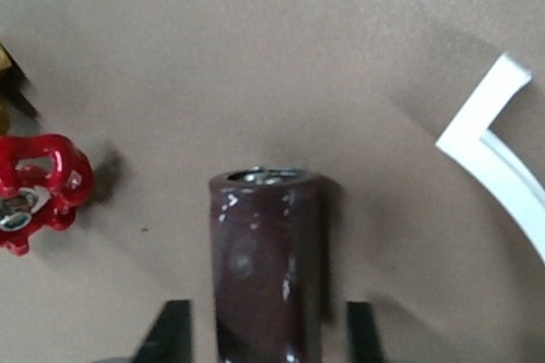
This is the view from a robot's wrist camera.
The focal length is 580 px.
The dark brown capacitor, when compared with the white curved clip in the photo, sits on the left.
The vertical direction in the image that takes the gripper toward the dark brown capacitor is up.
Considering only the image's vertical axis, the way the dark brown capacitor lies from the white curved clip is down.
